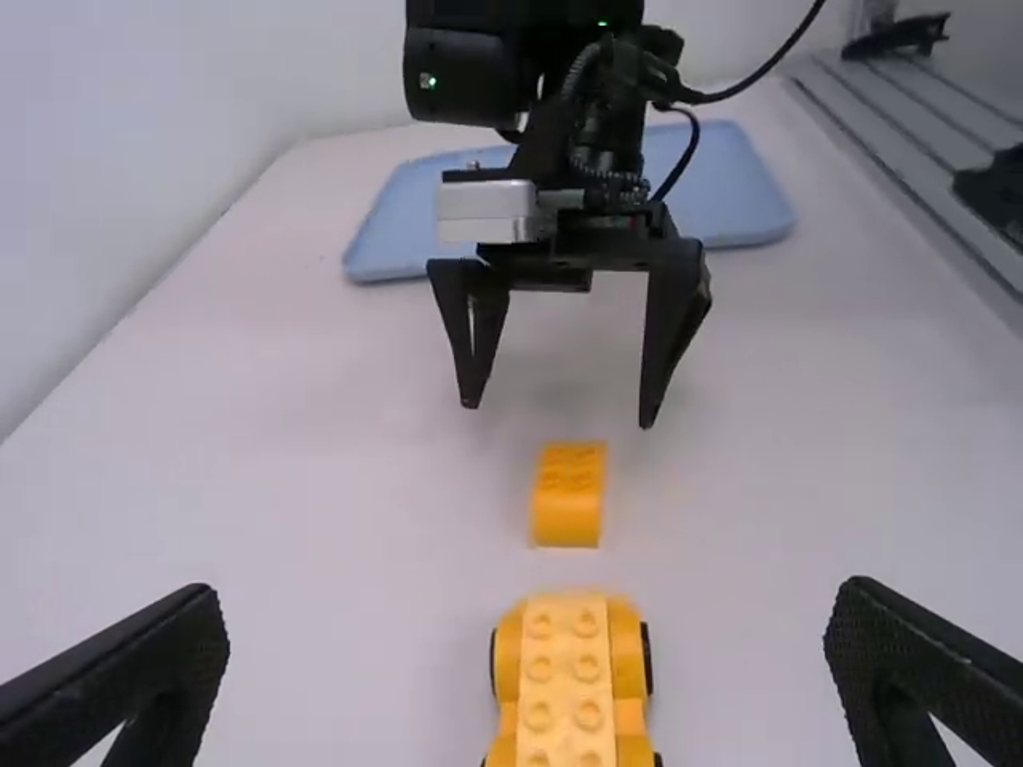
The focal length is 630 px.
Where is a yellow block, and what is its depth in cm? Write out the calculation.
Location: (569, 472)
Edges: (563, 547), (571, 444)
Apparent size = sqrt((571 - 563)**2 + (547 - 444)**2) = 103 px
Real size ~ 5.3 cm
Distance from the camera = focal length * real size / apparent size = 630 * 5.3 / 103 = 32.4 cm
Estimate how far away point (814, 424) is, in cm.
34.0
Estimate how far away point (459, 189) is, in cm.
24.1
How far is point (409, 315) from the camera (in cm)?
48.7
